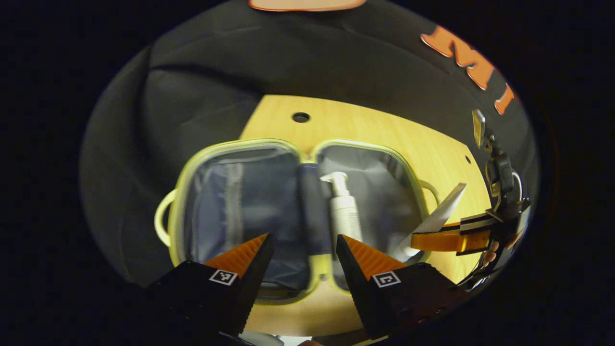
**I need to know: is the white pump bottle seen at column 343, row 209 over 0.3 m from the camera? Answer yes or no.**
no

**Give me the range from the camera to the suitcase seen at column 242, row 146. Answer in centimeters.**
27.1 cm

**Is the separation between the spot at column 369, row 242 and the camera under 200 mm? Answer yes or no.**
no

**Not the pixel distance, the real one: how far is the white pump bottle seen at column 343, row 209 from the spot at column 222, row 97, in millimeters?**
522 mm

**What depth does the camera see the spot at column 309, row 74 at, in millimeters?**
355 mm

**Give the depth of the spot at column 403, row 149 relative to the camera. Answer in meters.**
0.429 m

